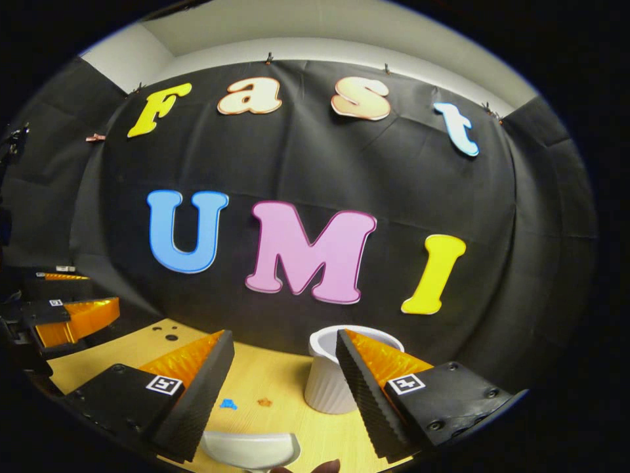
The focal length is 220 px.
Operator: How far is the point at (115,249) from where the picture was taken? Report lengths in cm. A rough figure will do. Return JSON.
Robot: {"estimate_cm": 50}
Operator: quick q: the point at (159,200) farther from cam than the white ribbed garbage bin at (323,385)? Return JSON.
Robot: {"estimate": true}
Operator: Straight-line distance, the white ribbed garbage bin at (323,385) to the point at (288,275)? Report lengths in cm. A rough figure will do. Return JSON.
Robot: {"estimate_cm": 37}
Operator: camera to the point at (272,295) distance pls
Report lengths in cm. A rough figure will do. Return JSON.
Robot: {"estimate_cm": 63}
